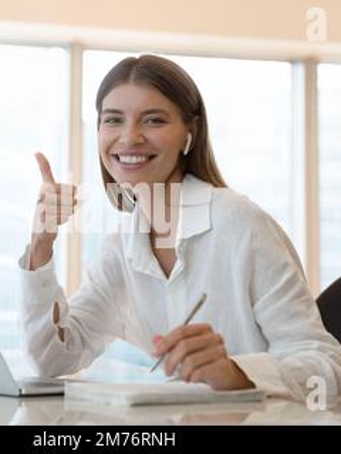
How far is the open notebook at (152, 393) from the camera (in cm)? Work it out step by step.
Edges: (63, 393), (265, 394)
True size ≈ 22.2 cm
Apparent size = √((265 - 63)² + (394 - 393)²) = 202 px
Focal length ≈ 850 px
Depth = focal length · true size / apparent size = 850 · 22.2 / 202 = 93.4 cm
